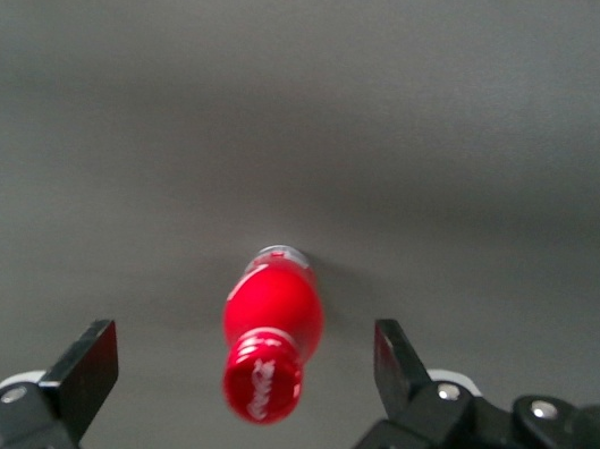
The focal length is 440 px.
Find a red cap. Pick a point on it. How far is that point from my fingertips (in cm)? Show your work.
Where the fingertips would meet: at (240, 327), depth ≈ 15.5 cm
Red cap: at (264, 369), depth ≈ 17.0 cm
Forward = object depth - fingertip depth = 17.0 - 15.5 = 1.5 cm
Right of the fingertips ≈ 0.8 cm
Down from the fingertips ≈ 2.2 cm
Straight-line distance = sqrt(forward^2 + right^2 + down^2) = sqrt(1.5^2 + 0.8^2 + 2.2^2) = 2.8 cm
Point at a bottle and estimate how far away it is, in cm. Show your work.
Position in the image: (271, 315)
Opposite edges: (224, 333), (320, 335)
Size in pixels = sqrt((320 - 224)^2 + (335 - 333)^2) = 96 px
Real size ≈ 4.7 cm
Depth = focal length * real size / size in pixels = 440 * 4.7 / 96 = 21.5 cm
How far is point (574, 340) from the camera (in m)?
0.327
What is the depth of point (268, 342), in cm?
17.6
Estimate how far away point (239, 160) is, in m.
0.342
